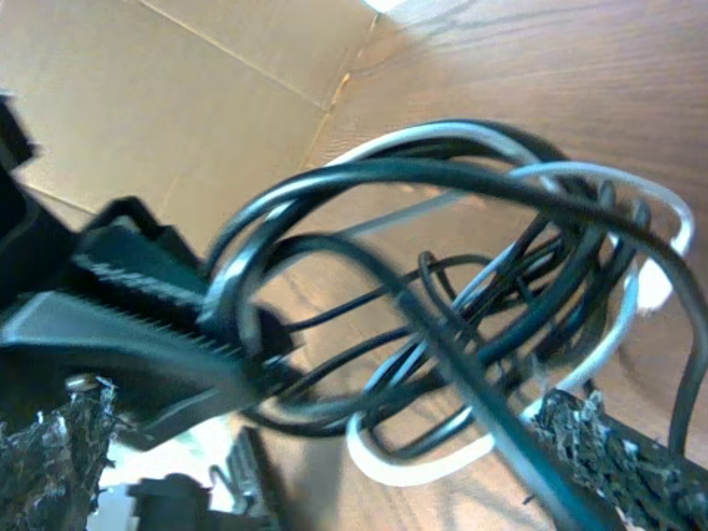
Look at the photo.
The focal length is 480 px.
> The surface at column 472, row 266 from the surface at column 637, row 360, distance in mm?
~168 mm
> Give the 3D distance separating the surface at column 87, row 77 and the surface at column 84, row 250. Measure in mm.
~816 mm
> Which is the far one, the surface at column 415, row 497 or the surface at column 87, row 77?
the surface at column 87, row 77
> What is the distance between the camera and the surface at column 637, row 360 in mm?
~291 mm
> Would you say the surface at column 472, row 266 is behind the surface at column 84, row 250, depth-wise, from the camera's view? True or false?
true
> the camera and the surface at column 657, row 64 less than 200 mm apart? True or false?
false
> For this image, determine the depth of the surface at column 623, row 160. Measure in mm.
~354 mm
